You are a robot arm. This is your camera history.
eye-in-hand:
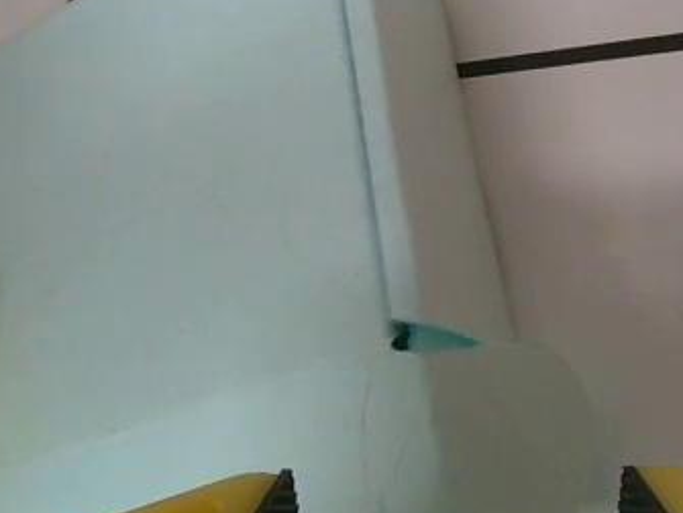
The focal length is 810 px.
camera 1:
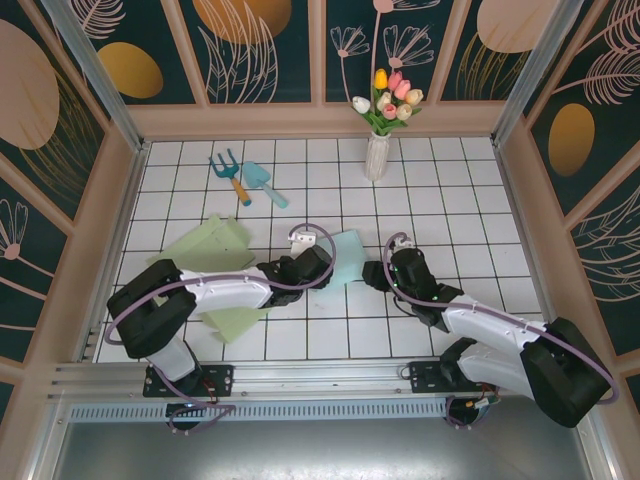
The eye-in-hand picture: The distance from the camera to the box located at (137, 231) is 6.4 inches.
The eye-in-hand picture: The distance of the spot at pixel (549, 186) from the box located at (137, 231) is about 3.2 inches.
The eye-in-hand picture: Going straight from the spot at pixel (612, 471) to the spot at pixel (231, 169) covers 3.4 inches.
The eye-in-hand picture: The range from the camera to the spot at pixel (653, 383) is 5.4 inches.
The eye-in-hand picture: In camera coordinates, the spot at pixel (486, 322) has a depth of 5.7 inches.
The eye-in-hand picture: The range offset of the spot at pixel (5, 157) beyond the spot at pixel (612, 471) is 1.9 inches.
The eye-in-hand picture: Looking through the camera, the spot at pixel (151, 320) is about 6.2 inches away.
